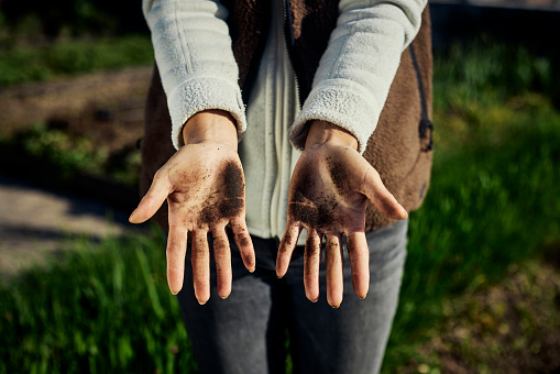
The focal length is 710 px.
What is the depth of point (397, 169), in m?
0.921
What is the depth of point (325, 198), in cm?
82.5
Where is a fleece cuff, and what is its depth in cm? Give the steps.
Position in the image: (338, 111)
Edge pixels: (296, 118), (377, 106)
Apparent size = √((377 - 296)² + (118 - 106)²) = 82 px
Physical size ≈ 9.5 cm
Distance from the camera = focal length × physical size / apparent size = 710 × 9.5 / 82 = 82.3 cm
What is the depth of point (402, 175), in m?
0.929
